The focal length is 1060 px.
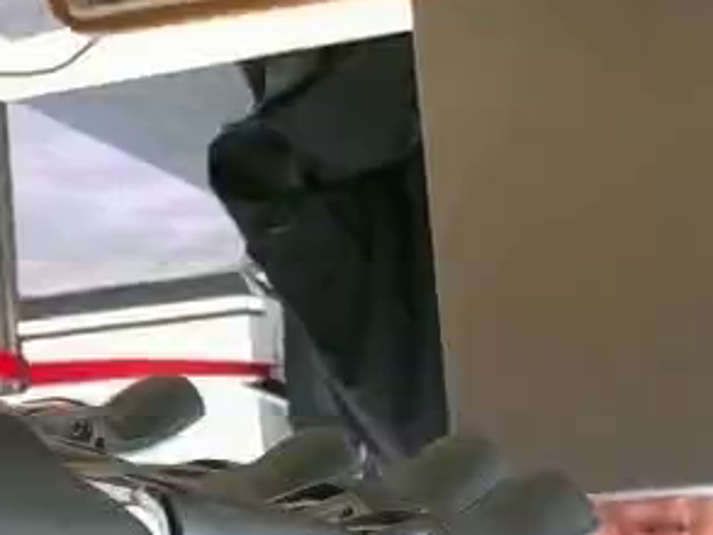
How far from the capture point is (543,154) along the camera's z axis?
0.323 m

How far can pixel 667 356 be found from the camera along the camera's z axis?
292mm

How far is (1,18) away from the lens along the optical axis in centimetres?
47.3

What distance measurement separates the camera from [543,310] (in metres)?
0.303

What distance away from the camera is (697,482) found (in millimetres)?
278

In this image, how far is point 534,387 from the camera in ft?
0.965

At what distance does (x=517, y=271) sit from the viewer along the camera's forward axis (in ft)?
1.015

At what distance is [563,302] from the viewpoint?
303mm

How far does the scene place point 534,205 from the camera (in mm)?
316
